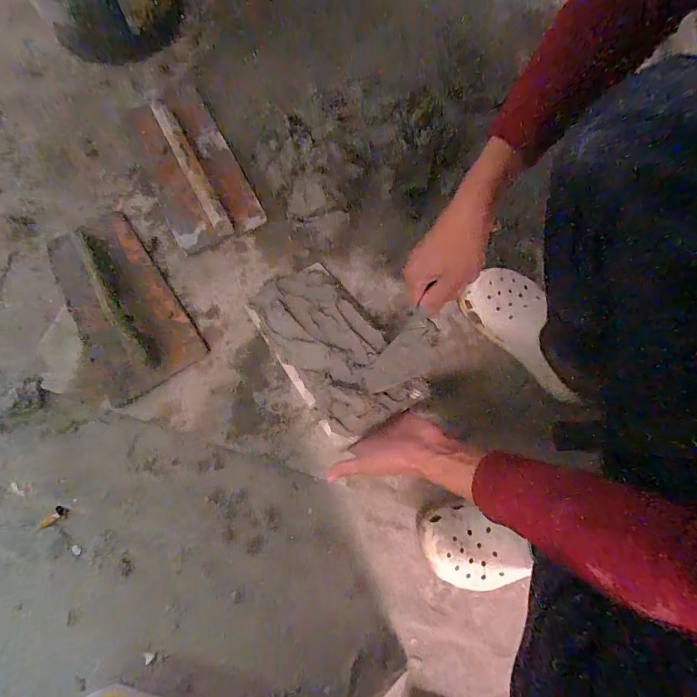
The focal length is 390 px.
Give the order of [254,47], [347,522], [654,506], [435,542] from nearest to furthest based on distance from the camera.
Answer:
[654,506] → [435,542] → [347,522] → [254,47]

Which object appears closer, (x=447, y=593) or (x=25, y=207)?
(x=447, y=593)

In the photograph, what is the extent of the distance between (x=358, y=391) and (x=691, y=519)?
0.305 m

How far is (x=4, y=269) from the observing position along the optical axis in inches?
24.20

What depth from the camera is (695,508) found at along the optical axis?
0.883 feet

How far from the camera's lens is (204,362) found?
56.8 cm

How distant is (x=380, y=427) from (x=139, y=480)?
34.6 cm

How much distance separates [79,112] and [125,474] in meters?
0.606

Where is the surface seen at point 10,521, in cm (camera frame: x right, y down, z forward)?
(-46.1, 23.5, 51.8)

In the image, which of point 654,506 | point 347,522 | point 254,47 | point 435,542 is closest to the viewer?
point 654,506

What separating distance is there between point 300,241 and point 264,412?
0.882ft

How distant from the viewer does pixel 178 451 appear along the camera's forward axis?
0.544 metres

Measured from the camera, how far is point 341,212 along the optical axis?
60.7 centimetres

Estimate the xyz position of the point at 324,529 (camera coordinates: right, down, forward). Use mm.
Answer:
(-34, 244, 522)

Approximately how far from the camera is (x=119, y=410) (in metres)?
0.556

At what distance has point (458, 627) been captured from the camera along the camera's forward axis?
0.498 metres

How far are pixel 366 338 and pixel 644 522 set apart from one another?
33.6 cm

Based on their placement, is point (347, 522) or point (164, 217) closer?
point (347, 522)

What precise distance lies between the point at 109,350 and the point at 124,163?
31.1 cm

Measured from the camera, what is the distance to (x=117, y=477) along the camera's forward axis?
21.04 inches

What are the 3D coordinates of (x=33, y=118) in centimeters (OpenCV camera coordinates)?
(-52.9, -38.4, 65.7)

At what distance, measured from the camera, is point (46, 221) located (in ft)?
2.084

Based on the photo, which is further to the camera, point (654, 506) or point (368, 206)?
point (368, 206)
